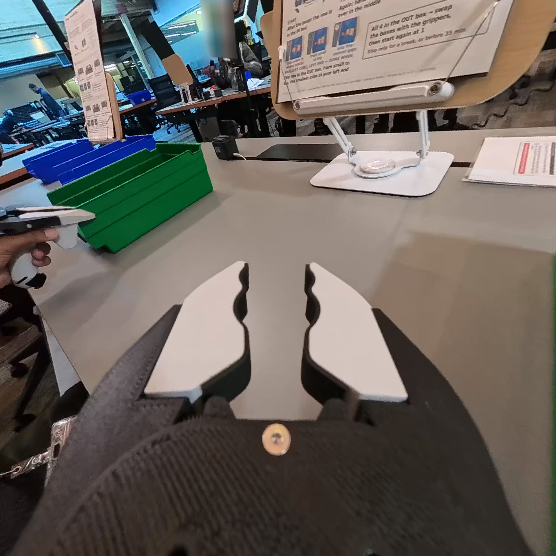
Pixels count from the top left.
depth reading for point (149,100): 3.574 metres
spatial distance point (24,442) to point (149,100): 4.686 metres
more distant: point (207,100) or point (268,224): point (207,100)
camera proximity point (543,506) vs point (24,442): point (543,506)
